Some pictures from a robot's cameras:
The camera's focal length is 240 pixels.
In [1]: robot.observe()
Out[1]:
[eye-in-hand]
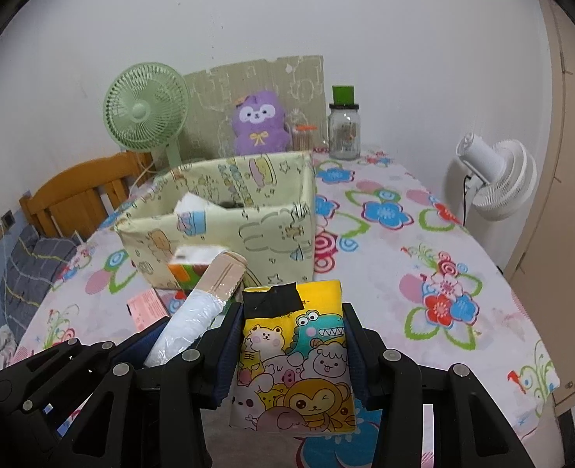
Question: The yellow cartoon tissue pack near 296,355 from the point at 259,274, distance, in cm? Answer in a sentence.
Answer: Taking depth into account, the yellow cartoon tissue pack near 296,355 and the point at 259,274 are 12.9 cm apart.

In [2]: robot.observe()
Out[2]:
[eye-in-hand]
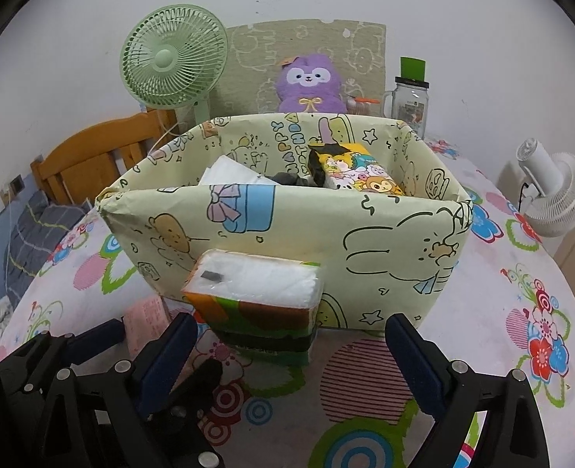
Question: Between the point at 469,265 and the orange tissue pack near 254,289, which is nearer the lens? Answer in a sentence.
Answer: Checking the orange tissue pack near 254,289 against the point at 469,265, the one with less depth is the orange tissue pack near 254,289.

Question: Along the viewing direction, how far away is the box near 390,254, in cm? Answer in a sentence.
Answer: In this image, the depth of the box near 390,254 is roughly 9.0 cm.

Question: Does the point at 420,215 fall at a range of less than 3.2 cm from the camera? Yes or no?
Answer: No

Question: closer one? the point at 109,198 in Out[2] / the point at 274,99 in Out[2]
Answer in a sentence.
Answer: Between the point at 109,198 in Out[2] and the point at 274,99 in Out[2], the one that comes first in depth is the point at 109,198 in Out[2].

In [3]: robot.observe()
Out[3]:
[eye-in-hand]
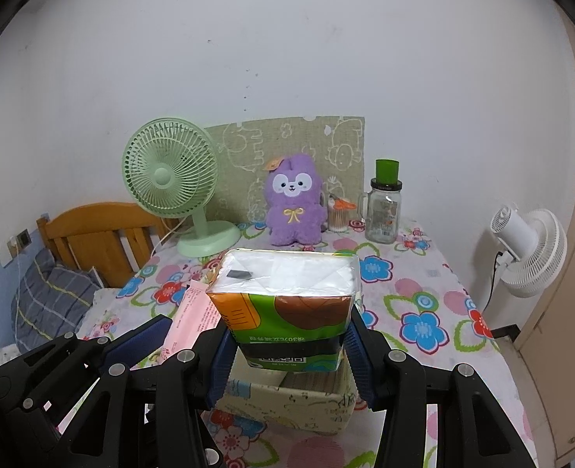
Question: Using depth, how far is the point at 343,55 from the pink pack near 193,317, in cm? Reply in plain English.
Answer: Straight-line distance, the point at 343,55 to the pink pack near 193,317: 62.6 cm.

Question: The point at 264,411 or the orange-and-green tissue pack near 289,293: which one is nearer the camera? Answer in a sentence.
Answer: Of the point at 264,411 and the orange-and-green tissue pack near 289,293, the one in front from the camera's view is the orange-and-green tissue pack near 289,293.

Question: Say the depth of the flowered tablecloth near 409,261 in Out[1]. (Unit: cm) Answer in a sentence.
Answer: From the lens, the flowered tablecloth near 409,261 in Out[1] is about 25.3 cm away.

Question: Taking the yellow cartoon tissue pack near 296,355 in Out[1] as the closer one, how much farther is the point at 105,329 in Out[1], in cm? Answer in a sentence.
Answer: With the yellow cartoon tissue pack near 296,355 in Out[1] set to zero depth, the point at 105,329 in Out[1] sits at 11.5 cm.

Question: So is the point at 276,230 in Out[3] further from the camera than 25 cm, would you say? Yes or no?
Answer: Yes

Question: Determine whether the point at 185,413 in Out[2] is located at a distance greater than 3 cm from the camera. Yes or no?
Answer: Yes

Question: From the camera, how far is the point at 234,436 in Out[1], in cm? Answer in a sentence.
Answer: Measured from the camera, the point at 234,436 in Out[1] is 12.3 cm away.

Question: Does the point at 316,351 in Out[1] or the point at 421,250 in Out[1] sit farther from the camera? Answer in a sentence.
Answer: Of the point at 316,351 in Out[1] and the point at 421,250 in Out[1], the one with the larger depth is the point at 421,250 in Out[1].

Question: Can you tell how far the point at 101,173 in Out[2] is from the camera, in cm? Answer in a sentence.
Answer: The point at 101,173 in Out[2] sits 66.7 cm from the camera.

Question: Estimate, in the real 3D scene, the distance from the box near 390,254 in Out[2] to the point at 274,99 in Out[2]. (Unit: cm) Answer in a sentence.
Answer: The 3D distance between the box near 390,254 in Out[2] and the point at 274,99 in Out[2] comes to 57.0 cm.

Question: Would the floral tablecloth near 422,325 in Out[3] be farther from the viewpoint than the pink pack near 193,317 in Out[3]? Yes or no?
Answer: Yes

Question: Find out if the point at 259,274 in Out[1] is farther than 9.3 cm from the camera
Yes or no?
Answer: Yes

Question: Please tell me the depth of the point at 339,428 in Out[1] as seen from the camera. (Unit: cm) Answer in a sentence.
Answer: The point at 339,428 in Out[1] appears at a camera distance of 6.7 cm.

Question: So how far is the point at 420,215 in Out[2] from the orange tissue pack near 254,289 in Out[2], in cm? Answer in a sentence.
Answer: The segment joining the point at 420,215 in Out[2] and the orange tissue pack near 254,289 in Out[2] has a length of 6.7 cm.

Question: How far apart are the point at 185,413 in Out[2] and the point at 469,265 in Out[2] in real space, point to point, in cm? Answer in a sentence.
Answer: Going straight from the point at 185,413 in Out[2] to the point at 469,265 in Out[2] covers 23.6 cm.

